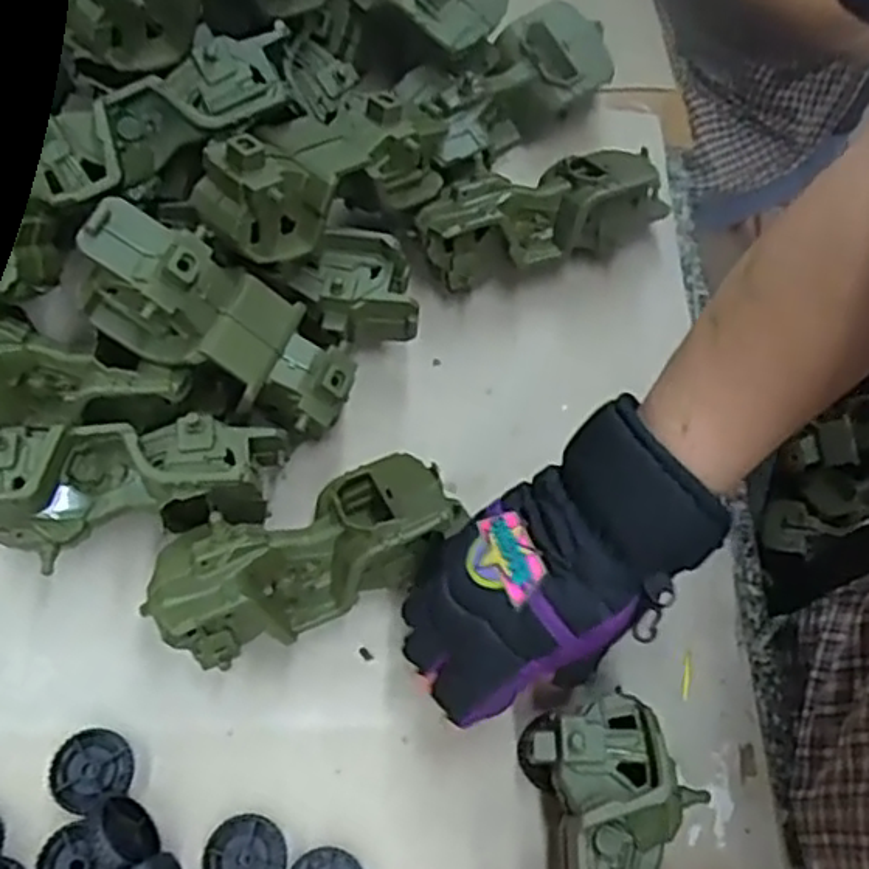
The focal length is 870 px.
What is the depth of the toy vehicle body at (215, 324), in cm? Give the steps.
Endpoints: (75, 244), (351, 389)
True size ≈ 18.9 cm
Size in the image = √((351 − 75)² + (389 − 244)²) = 312 px
Depth = focal length × true size / size in the image = 870 × 18.9 / 312 = 52.7 cm
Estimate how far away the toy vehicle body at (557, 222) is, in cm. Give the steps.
Endpoints: (420, 246), (660, 185)
True size ≈ 18.0 cm
Size in the image = √((660 − 420)² + (246 − 185)²) = 248 px
Depth = focal length × true size / size in the image = 870 × 18.0 / 248 = 63.1 cm
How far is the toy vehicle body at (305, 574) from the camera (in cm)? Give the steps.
Endpoints: (155, 624), (457, 500)
True size ≈ 19.3 cm
Size in the image = √((457 − 155)² + (624 − 500)²) = 326 px
Depth = focal length × true size / size in the image = 870 × 19.3 / 326 = 51.5 cm
